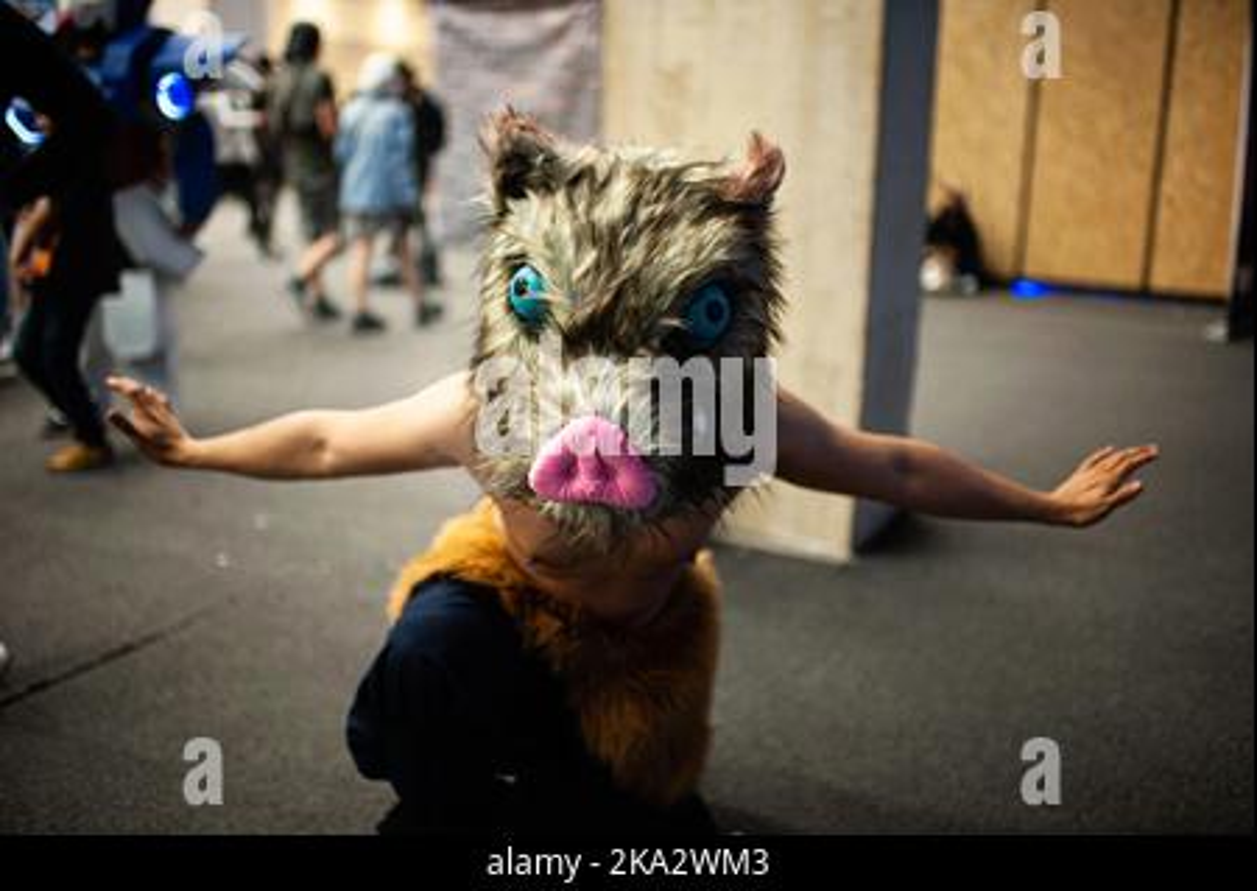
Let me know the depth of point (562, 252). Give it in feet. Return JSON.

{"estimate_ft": 6.3}

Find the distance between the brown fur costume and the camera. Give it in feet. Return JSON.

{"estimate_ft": 8.0}

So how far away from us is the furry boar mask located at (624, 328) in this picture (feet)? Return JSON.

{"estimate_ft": 6.2}

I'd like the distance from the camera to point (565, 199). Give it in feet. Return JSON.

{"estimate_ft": 6.4}

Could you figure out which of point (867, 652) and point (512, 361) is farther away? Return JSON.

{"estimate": "point (867, 652)"}

